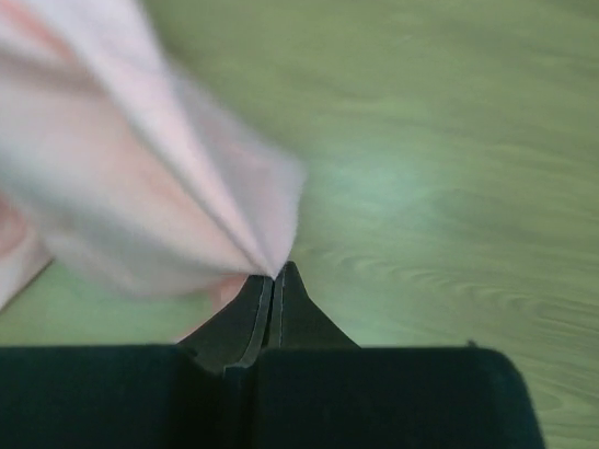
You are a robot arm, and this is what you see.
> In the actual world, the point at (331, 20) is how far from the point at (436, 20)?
9.0 cm.
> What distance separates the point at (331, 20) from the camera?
34.5 cm.
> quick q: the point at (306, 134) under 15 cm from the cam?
No.
